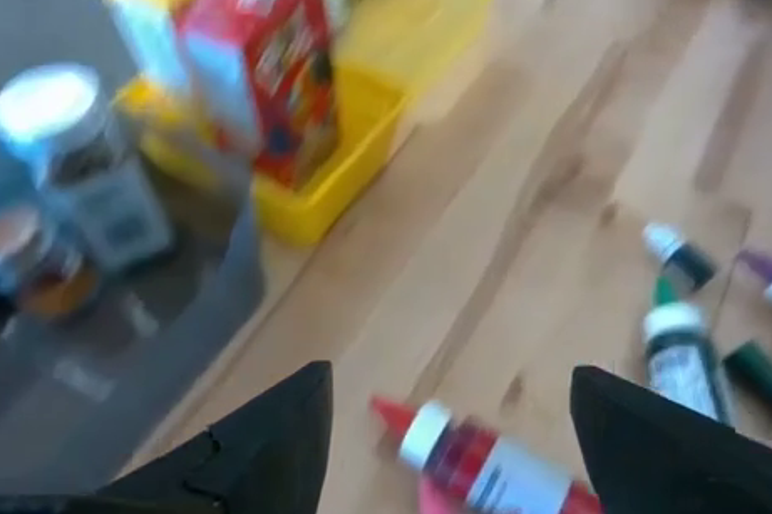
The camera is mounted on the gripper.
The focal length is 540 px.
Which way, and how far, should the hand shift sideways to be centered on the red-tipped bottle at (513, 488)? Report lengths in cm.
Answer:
Lining my fingers up with the red-tipped bottle at (513, 488) takes a sideways move of 3.6 cm right.
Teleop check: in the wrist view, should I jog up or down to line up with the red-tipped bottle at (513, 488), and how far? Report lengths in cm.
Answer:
According to the wrist camera, the red-tipped bottle at (513, 488) sits relative to the claw's center line at 10.3 cm down.
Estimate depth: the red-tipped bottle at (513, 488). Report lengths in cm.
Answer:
The depth at the red-tipped bottle at (513, 488) is 23.2 cm.
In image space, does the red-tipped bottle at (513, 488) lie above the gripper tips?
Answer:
No.
